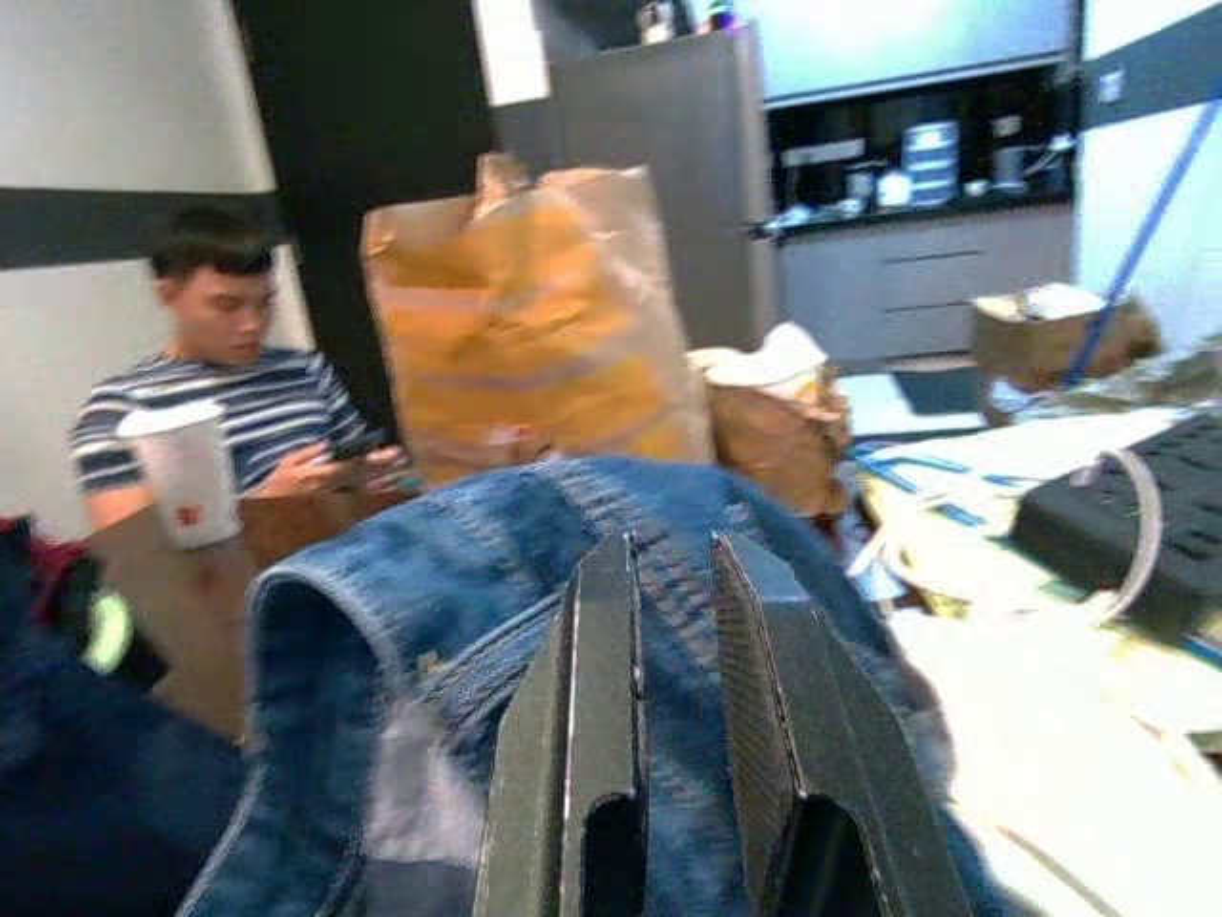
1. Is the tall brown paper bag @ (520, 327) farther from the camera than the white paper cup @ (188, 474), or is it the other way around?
the white paper cup
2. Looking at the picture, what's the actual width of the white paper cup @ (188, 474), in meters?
0.076 m
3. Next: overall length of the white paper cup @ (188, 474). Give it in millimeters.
126 mm
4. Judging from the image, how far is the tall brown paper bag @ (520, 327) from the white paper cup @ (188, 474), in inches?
17.6 in
